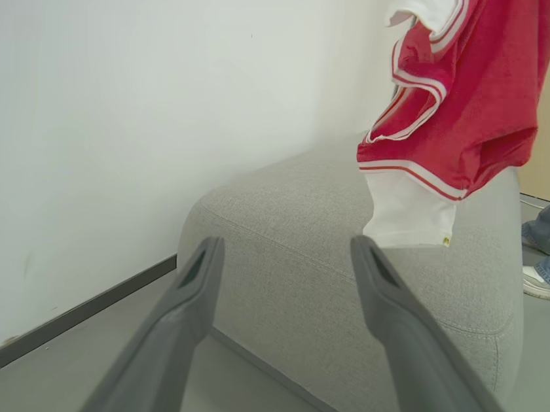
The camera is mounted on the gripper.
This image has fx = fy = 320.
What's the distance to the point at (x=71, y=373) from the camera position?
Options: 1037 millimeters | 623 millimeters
623 millimeters
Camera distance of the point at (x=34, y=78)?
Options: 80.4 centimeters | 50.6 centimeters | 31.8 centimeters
50.6 centimeters
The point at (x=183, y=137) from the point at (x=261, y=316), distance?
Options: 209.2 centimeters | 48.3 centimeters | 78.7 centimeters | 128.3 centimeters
48.3 centimeters
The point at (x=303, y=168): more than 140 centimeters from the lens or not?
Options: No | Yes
No
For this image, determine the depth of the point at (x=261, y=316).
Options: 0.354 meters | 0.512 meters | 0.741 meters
0.512 meters
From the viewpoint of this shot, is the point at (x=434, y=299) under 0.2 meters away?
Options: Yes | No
No
